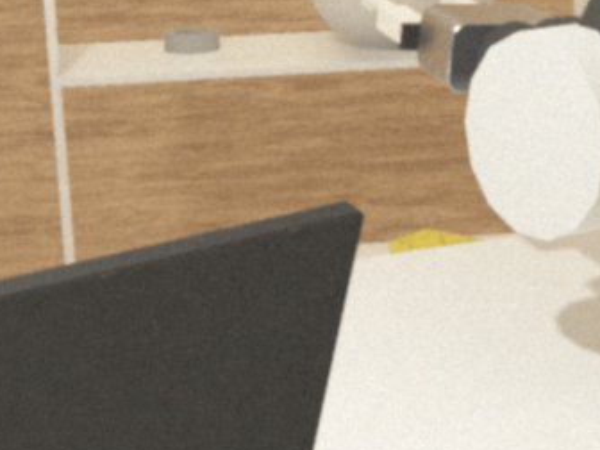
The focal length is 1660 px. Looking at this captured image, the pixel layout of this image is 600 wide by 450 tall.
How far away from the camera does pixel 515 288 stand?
3.574ft

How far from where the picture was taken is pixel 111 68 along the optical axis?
1.614 metres

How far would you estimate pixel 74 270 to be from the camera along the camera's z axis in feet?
1.280

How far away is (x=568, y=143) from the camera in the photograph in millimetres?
849
